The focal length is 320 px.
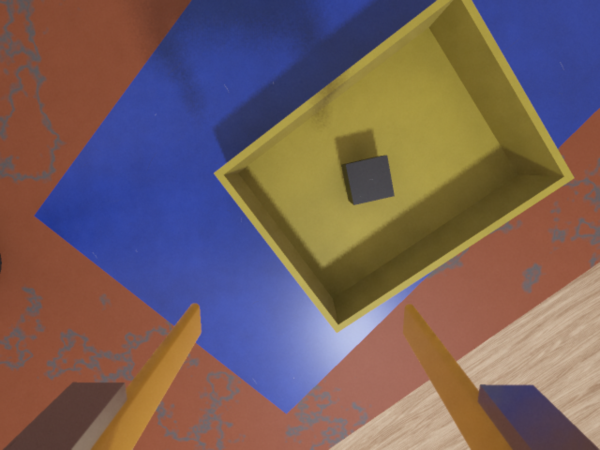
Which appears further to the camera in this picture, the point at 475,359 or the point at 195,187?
the point at 475,359

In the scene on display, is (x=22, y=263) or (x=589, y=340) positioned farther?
(x=589, y=340)

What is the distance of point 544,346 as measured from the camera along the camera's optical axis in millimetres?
1128

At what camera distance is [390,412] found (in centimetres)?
118.7

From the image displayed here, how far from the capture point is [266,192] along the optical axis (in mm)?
308

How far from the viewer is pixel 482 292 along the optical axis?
326 millimetres

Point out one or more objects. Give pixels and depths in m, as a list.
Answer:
- block (367, 180): 0.269 m
- bin (433, 146): 0.297 m

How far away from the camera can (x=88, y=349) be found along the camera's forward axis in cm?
34.6

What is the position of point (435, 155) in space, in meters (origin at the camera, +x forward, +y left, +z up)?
(0.299, -0.128, 0.066)

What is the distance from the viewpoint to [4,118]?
0.993 feet

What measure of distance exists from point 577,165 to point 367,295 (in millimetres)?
237

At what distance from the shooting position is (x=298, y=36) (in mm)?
285

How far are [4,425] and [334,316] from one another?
41.0 centimetres

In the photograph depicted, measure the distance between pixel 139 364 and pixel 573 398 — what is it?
151.5 centimetres

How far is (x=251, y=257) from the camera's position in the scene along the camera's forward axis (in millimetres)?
323

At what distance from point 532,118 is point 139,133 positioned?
33.6cm

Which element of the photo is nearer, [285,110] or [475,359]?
[285,110]

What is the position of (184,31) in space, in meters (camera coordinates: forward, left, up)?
(0.286, 0.104, 0.174)
